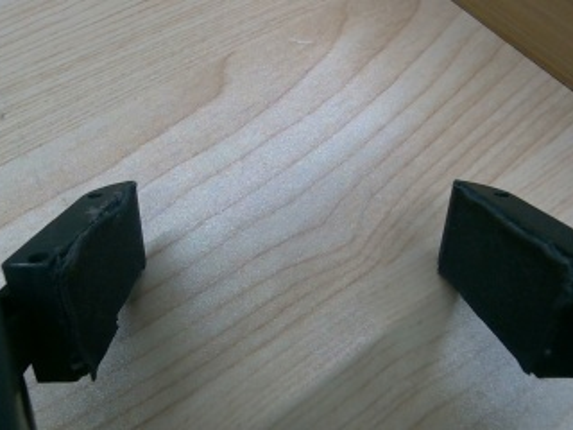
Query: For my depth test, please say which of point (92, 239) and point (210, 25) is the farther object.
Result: point (210, 25)
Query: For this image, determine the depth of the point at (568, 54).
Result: 125 mm
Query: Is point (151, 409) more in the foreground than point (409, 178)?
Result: yes
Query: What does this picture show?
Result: Two black gripper fingers are held open above a pale wooden surface with nothing between them.
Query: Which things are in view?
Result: Two black gripper fingers, a light wooden surface, a browner area in the top right corner
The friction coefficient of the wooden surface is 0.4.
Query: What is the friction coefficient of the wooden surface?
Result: The friction coefficient of the wooden surface is 0.4.
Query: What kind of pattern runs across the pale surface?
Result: Wavy wood grain lines
